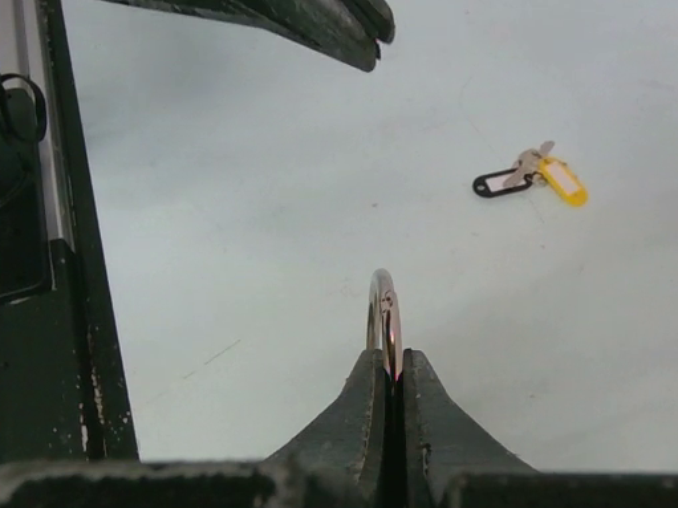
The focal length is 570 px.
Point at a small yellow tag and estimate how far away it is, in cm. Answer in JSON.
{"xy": [556, 171], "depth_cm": 44.9}
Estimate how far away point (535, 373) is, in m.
0.372
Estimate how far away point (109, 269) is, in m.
0.393
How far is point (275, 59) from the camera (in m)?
0.506
